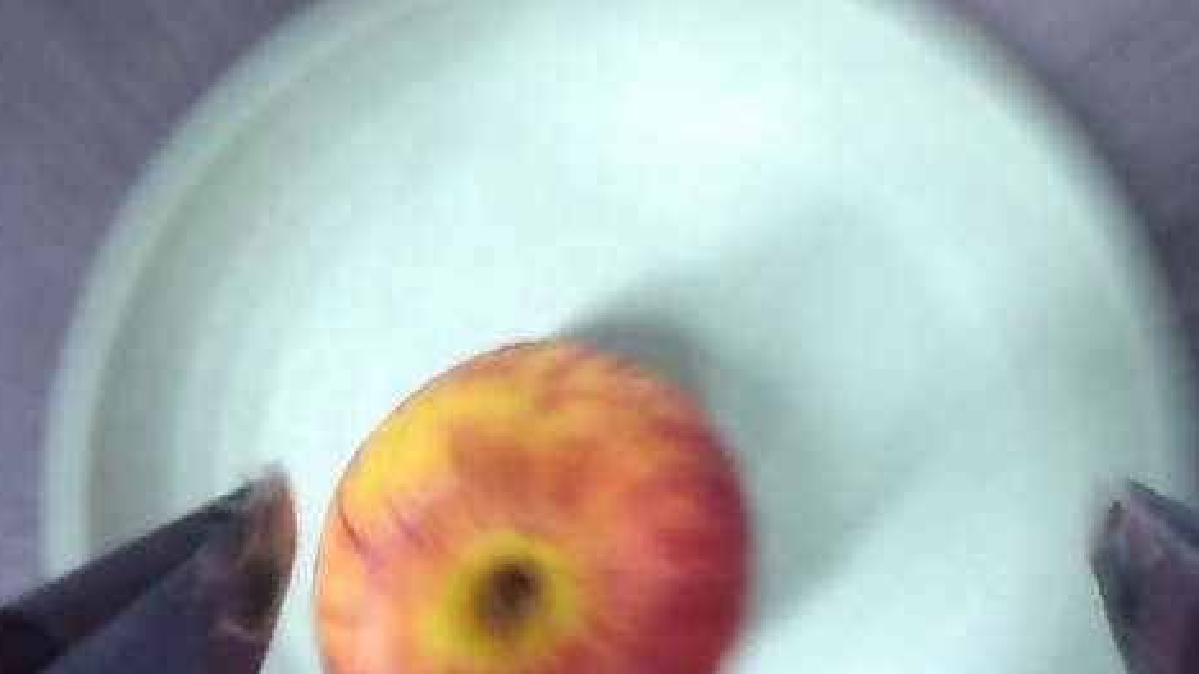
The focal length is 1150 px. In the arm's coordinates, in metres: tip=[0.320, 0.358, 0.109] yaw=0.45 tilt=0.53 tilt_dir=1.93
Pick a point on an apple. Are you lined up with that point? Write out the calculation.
Apple: pixel (534, 562)
Going straight down, the gripper lands at: (687, 500)
Offset right in the picture ≈ -0.021 m
Offset up in the picture ≈ -0.009 m
Picture right, in the arm's axes = (cos(yaw), sin(yaw)) = (cos(0.45), sin(0.45)) = (0.900, 0.435)
Picture up, in the arm's axes = (-sin(yaw), cos(yaw)) = (-0.435, 0.900)
Move = offset right × picture right + offset up × picture up = -0.021 × (0.900, 0.435) + (-0.009) × (-0.435, 0.900) = (-0.015, -0.017) m
Goal = tip + move = (0.320, 0.358) + (-0.015, -0.017) = (0.305, 0.341) m
Length of the move = √((-0.015)² + (-0.017)²) = 0.023 m
Lined up (within 0.02 m)? 0.023 ≥ 0.02, so no
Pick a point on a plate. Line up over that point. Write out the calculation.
Plate: pixel (698, 144)
Going straight down, the gripper lands at: (687, 500)
Offset right in the picture ≈ 0.004 m
Offset up in the picture ≈ 0.066 m
Picture right, in the arm's axes = (cos(yaw), sin(yaw)) = (cos(0.45), sin(0.45)) = (0.900, 0.435)
Picture up, in the arm's axes = (-sin(yaw), cos(yaw)) = (-0.435, 0.900)
Move = offset right × picture right + offset up × picture up = 0.004 × (0.900, 0.435) + 0.066 × (-0.435, 0.900) = (-0.025, 0.061) m
Goal = tip + move = (0.320, 0.358) + (-0.025, 0.061) = (0.295, 0.419) m
Length of the move = √((-0.025)² + 0.061²) = 0.066 m
Already lined up (within 0.02 m)? 0.066 ≥ 0.02, so no
